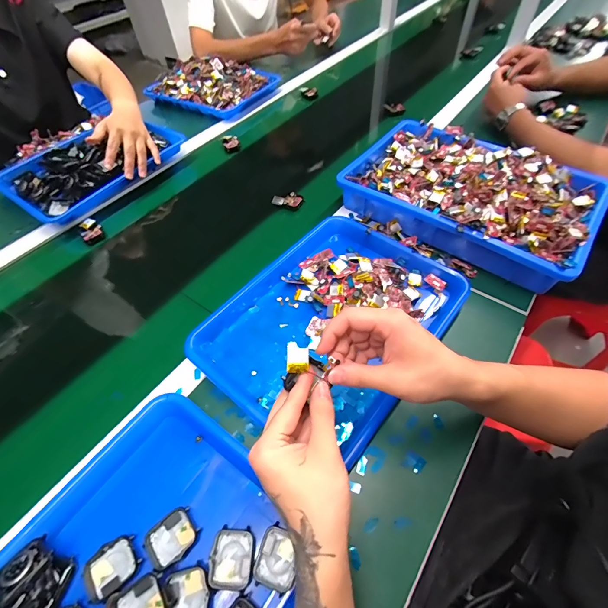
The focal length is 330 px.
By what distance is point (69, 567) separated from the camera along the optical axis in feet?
0.989

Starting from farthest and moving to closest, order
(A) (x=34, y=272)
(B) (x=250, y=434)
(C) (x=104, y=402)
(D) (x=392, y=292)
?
1. (C) (x=104, y=402)
2. (A) (x=34, y=272)
3. (D) (x=392, y=292)
4. (B) (x=250, y=434)

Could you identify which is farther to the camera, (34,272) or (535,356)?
(535,356)

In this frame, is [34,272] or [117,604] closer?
[117,604]

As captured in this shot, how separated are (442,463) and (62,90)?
1.148 m

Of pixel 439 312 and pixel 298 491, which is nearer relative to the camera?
pixel 298 491

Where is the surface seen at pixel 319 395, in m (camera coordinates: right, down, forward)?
(0.014, 0.078, 0.280)

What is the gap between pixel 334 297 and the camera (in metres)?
0.458

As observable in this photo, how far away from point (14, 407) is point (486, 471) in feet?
3.380

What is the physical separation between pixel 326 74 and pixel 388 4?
312 mm

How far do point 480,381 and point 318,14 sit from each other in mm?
1301

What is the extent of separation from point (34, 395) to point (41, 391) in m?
0.017

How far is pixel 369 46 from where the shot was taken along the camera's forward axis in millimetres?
1169

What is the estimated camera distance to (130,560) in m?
0.301

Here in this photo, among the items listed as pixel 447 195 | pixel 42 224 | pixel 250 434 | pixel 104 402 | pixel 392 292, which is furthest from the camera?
pixel 104 402

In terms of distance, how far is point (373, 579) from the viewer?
0.294 metres

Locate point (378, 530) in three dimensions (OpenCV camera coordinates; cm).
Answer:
(7.2, 21.9, 31.6)

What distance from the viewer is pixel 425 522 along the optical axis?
32.1cm

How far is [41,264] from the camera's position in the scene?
0.639 meters

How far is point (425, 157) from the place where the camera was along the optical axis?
58.3cm

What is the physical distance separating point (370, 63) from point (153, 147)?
0.984 meters

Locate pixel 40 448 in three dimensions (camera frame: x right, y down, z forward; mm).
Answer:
(-673, 368, 833)

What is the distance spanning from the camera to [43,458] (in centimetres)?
83.4
